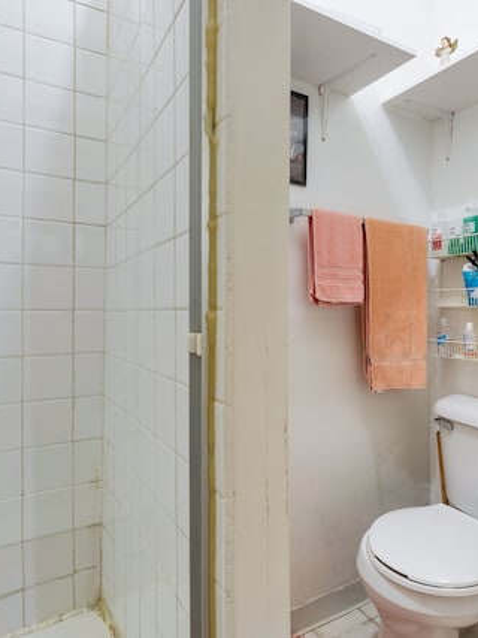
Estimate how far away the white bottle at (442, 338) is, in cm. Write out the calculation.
Edges: (444, 316), (442, 355)
Actual size ≈ 15.5 cm
Size in the image = √((444 − 442)² + (355 − 316)²) = 39 px
Focal length ≈ 430 px
Distance = focal length × actual size / size in the image = 430 × 15.5 / 39 = 170.9 cm
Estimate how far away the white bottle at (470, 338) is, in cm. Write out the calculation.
Edges: (468, 321), (470, 356)
Actual size ≈ 13.6 cm
Size in the image = √((470 − 468)² + (356 − 321)²) = 35 px
Distance = focal length × actual size / size in the image = 430 × 13.6 / 35 = 167.1 cm
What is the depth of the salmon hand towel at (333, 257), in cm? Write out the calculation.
Edges: (336, 212), (336, 305)
Actual size ≈ 32.5 cm
Size in the image = 305 − 212 = 93 px
Distance = focal length × actual size / size in the image = 430 × 32.5 / 93 = 150.3 cm
